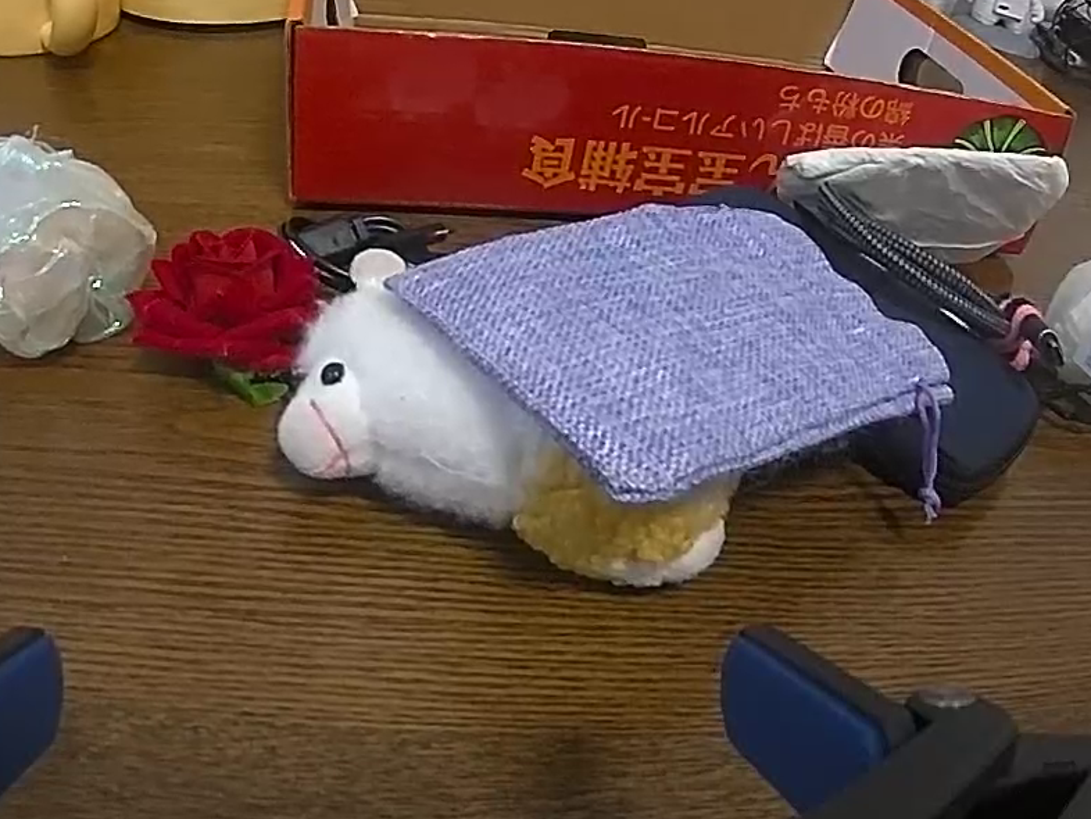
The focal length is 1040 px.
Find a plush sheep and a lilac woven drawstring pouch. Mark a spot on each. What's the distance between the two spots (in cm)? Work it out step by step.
Plush sheep: pixel (390, 403), depth ~ 24.6 cm
Lilac woven drawstring pouch: pixel (683, 347), depth ~ 22.8 cm
Gap in the image plane ~ 6.7 cm
Depth gap = 24.6 - 22.8 = 1.8 cm
Distance = sqrt(gap in the image plane**2 + depth gap**2) = sqrt(6.7**2 + 1.8**2) = 6.9 cm
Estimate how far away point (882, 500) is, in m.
0.280
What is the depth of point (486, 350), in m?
0.225
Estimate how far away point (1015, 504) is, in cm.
28.1
